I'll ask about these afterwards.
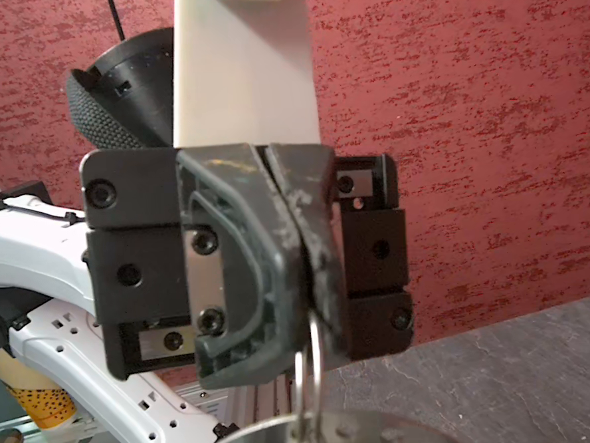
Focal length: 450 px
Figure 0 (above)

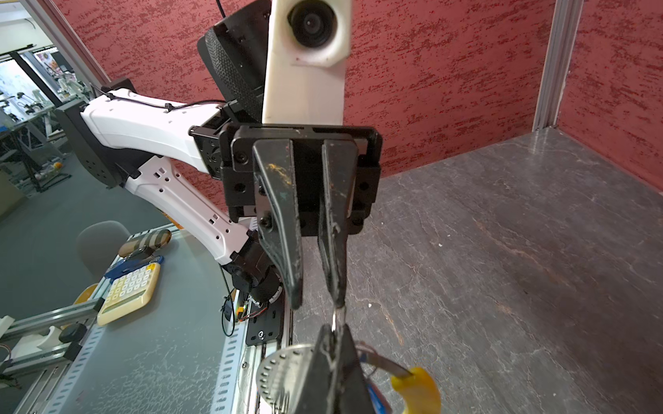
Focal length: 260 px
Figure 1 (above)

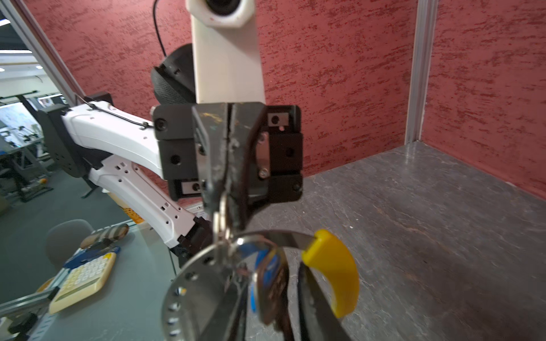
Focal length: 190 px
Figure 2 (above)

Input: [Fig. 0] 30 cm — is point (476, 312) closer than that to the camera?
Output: no
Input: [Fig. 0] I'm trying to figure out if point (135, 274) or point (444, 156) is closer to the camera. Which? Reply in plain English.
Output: I'd say point (135, 274).
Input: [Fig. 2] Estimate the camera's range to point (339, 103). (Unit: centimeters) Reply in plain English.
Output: Point (339, 103) sits about 65.4 cm away.
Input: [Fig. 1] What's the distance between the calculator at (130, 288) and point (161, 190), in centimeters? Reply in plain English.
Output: Best guess: 40.9 cm.
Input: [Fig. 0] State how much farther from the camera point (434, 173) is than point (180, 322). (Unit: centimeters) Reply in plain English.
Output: 49.4 cm.
